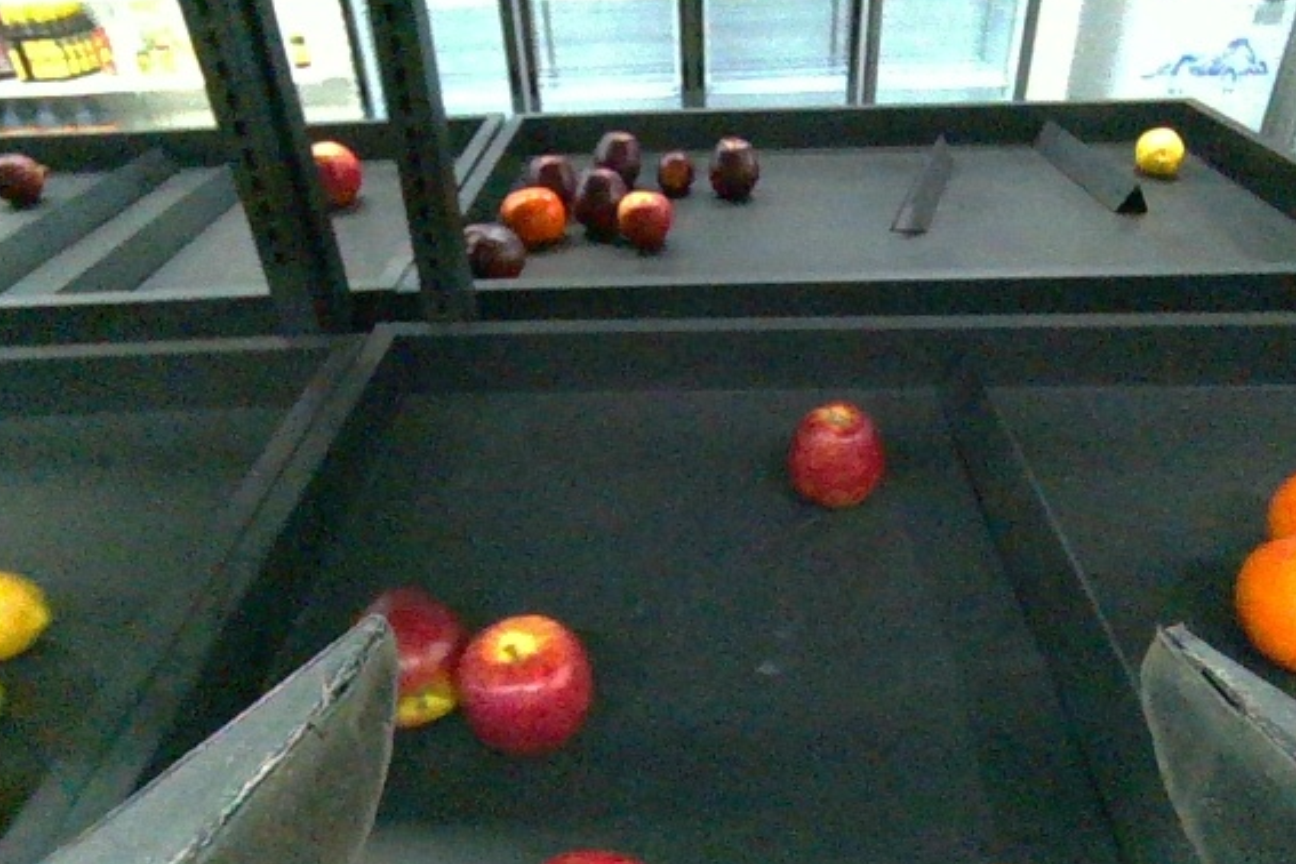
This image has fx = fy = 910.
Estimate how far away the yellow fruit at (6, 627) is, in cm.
64.9
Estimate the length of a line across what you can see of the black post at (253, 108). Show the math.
Real size ≈ 7.3 cm
Endpoints: (217, 120), (295, 95)
Size in the image = √((295 − 217)² + (120 − 95)²) = 82 px
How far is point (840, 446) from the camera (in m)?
0.753
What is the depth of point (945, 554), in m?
0.733
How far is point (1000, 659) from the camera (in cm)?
63.7
